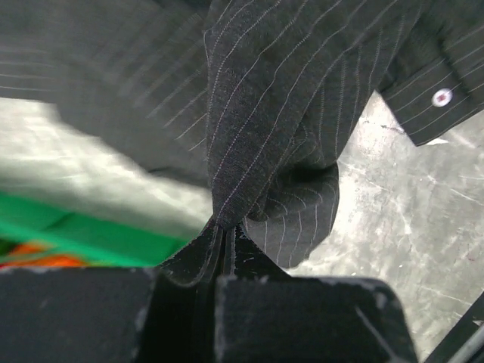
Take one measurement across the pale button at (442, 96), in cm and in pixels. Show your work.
True size ≈ 1.4 cm
Edge pixels: (432, 102), (451, 93)
Size in pixels = √((451 − 432)² + (102 − 93)²) = 21 px
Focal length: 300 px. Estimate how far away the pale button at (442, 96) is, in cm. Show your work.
Depth = focal length × true size ÷ size in pixels = 300 × 1.4 ÷ 21 = 20.0 cm
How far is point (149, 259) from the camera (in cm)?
27.3
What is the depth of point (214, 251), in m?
0.093
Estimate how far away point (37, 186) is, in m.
0.328
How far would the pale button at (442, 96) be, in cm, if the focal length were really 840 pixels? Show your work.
Depth = focal length × true size ÷ size in pixels = 840 × 1.4 ÷ 21 = 56.0 cm
